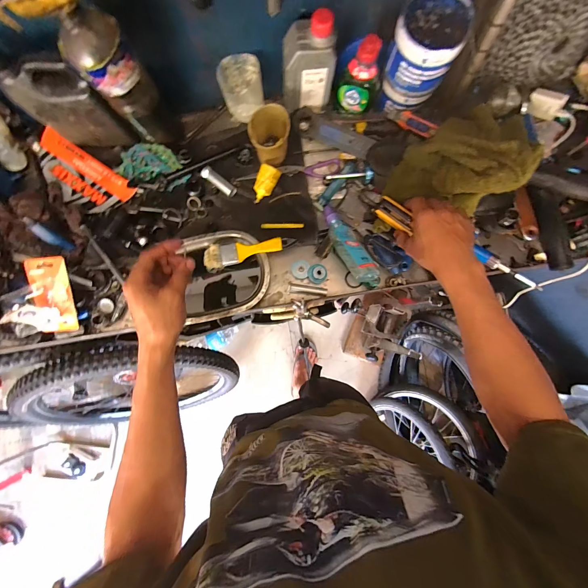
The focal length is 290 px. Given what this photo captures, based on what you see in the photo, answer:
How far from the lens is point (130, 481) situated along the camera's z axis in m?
0.33

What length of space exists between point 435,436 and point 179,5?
1.25 metres

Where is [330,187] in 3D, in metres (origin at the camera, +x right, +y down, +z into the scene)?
(0.070, -0.205, 0.558)

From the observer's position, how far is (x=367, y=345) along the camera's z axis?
1.30 meters

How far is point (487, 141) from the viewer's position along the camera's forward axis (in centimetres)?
44.7

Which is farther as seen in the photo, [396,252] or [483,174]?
[396,252]

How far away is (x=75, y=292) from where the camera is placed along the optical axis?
0.53m

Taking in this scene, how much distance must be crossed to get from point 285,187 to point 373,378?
1044 millimetres

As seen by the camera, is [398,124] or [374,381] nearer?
[398,124]

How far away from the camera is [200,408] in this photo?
4.428ft

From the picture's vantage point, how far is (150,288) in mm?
368

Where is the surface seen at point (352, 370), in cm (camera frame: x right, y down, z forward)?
(27.5, 35.9, 136.9)

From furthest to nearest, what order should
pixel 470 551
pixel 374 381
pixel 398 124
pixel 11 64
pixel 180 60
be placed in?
pixel 374 381, pixel 398 124, pixel 180 60, pixel 11 64, pixel 470 551

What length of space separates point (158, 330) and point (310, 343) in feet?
3.53

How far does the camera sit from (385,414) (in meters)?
1.19

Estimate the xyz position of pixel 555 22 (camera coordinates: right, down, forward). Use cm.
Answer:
(38.3, -39.8, 42.6)

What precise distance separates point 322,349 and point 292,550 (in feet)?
3.88

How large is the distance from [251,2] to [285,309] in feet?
1.76

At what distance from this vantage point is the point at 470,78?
492mm

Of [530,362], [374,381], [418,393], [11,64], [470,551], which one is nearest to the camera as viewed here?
[470,551]

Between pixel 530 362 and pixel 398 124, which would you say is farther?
pixel 398 124

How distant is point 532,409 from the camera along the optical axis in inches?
13.51

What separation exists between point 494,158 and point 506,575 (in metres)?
0.49
